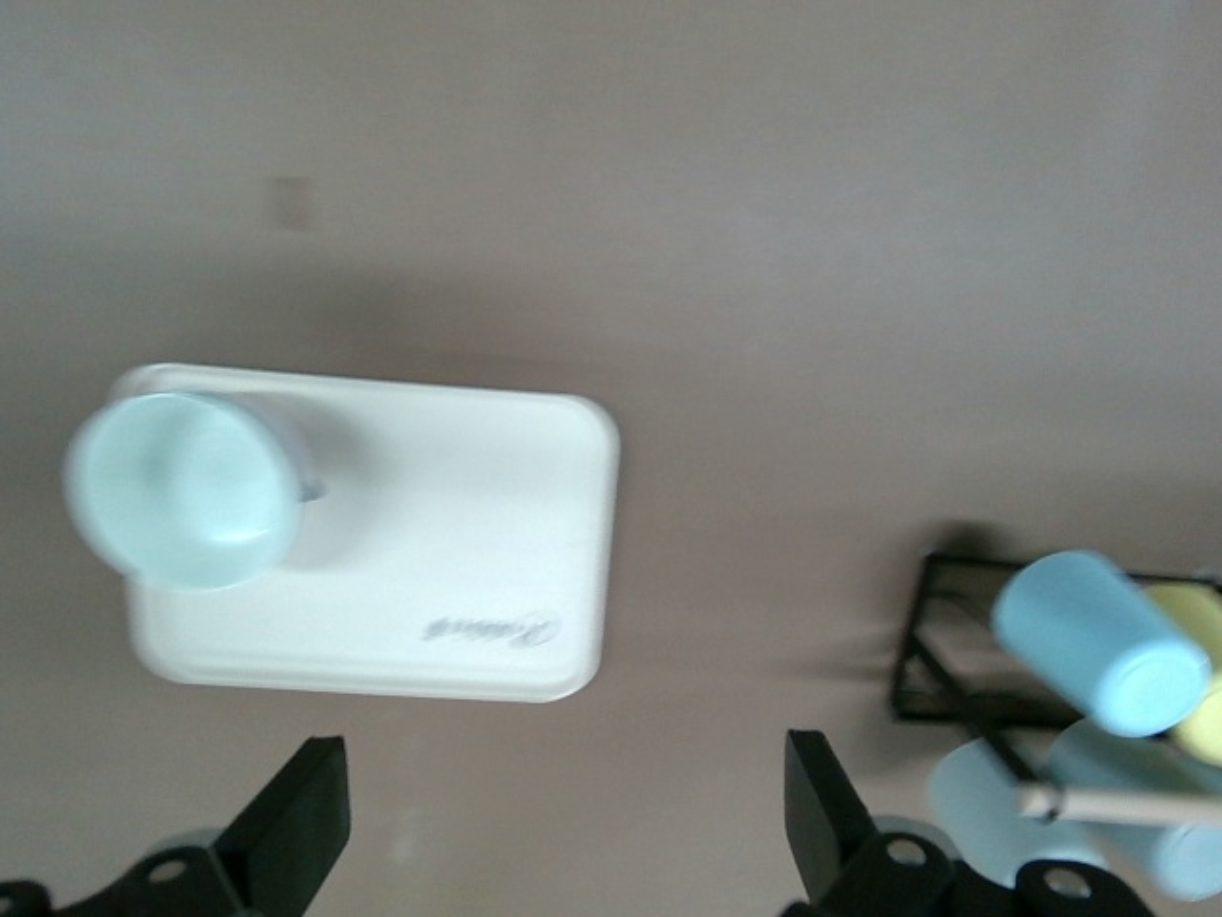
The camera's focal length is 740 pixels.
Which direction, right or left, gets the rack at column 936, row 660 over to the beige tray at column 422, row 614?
left

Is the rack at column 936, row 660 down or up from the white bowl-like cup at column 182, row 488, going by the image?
down

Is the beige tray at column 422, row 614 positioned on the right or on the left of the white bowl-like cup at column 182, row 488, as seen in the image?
right

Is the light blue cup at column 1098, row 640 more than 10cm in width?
no

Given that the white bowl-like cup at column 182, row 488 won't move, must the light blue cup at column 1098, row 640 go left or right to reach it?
left

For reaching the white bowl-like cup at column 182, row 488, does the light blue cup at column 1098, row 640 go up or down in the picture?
up

